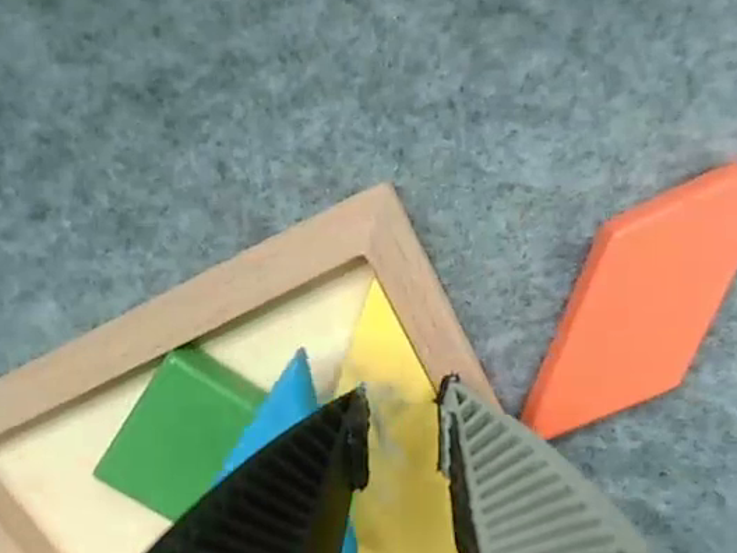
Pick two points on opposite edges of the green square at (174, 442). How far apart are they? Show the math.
True size ≈ 3.6 cm
Edge pixels: (138, 500), (223, 364)
Apparent size = √((223 - 138)² + (500 - 364)²) = 160 px
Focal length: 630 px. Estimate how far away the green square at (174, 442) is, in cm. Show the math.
Depth = focal length × true size / apparent size = 630 × 3.6 / 160 = 14.2 cm
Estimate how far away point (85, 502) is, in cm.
14.6
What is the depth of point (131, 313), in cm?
12.4
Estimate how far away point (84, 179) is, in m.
0.125
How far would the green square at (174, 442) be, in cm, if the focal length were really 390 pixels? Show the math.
Depth = focal length × true size / apparent size = 390 × 3.6 / 160 = 8.8 cm
